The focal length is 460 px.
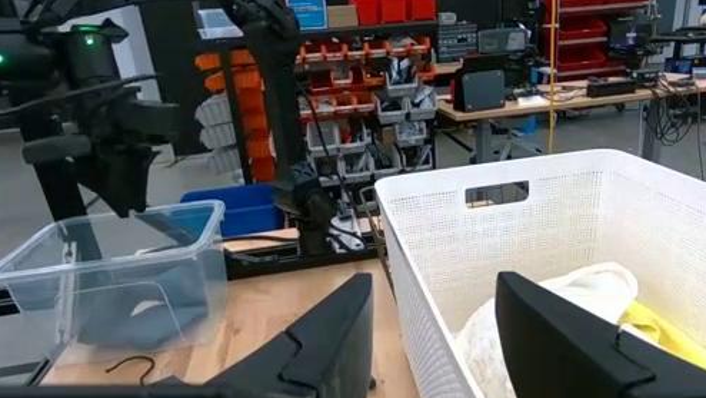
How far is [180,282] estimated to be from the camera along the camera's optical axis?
0.592 m

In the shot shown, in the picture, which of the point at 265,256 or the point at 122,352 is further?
the point at 265,256

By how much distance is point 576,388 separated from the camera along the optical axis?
66mm

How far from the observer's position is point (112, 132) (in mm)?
533

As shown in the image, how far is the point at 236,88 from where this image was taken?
9.800ft

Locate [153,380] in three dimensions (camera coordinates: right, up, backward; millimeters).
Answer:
(-245, -224, -580)

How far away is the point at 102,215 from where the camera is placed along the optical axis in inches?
28.89

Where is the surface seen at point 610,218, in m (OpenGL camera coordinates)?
(0.319, -0.024, -0.544)

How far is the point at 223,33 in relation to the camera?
114.25 inches

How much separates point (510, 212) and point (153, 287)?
1.484 ft

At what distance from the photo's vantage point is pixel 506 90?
271.6cm

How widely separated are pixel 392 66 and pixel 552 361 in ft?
8.052

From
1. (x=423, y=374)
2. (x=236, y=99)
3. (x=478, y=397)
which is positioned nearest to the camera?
(x=478, y=397)

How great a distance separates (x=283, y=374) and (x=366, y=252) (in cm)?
76.1

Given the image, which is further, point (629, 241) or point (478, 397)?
point (629, 241)

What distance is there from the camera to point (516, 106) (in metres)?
2.454

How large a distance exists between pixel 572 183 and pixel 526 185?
57mm

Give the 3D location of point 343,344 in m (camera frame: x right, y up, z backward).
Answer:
(-0.001, -0.022, -0.069)

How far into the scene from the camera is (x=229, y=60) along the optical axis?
9.460ft

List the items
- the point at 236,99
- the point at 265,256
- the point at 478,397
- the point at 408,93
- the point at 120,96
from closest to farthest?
the point at 478,397 < the point at 120,96 < the point at 265,256 < the point at 408,93 < the point at 236,99

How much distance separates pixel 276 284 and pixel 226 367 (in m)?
0.202

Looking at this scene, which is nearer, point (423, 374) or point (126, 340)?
point (423, 374)

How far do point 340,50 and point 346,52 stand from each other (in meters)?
0.040
